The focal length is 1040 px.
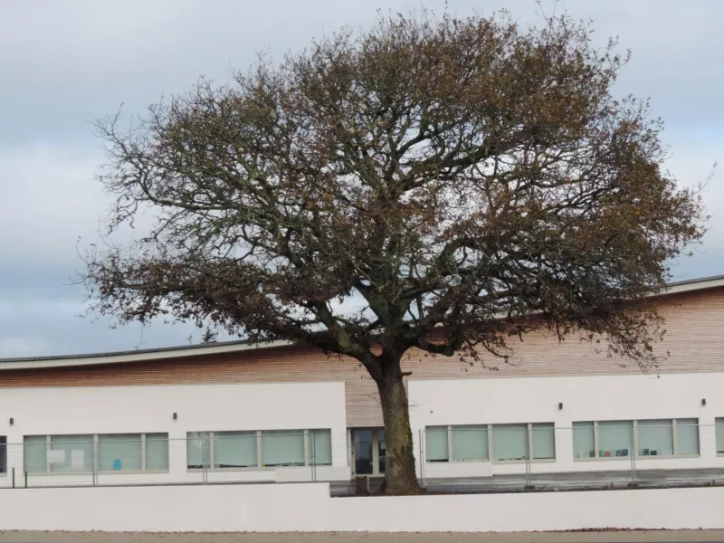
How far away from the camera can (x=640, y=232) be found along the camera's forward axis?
21.8 meters

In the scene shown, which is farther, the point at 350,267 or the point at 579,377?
the point at 579,377

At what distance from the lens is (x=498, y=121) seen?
2208 centimetres

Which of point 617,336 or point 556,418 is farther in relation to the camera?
point 556,418

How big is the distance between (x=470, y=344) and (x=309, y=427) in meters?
12.3

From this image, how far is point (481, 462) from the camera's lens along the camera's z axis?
33.2 m

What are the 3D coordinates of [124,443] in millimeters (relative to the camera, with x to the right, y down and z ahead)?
(-6198, 4498, 27141)

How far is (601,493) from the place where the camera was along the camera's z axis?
945 inches

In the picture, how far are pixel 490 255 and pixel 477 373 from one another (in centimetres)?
1506

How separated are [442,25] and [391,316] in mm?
6976

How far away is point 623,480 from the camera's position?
28375 mm

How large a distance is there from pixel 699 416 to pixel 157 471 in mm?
19847

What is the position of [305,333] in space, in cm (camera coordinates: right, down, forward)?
(-140, 153, 2567)

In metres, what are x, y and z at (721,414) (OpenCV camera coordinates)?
(12.94, 5.16, 37.41)

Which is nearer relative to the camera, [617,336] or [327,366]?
[617,336]

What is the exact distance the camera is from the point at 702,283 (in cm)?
3700

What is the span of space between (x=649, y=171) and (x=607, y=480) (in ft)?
32.8

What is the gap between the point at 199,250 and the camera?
76.8 feet

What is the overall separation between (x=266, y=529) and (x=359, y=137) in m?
9.20

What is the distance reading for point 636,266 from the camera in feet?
71.4

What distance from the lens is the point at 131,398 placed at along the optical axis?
1400 inches
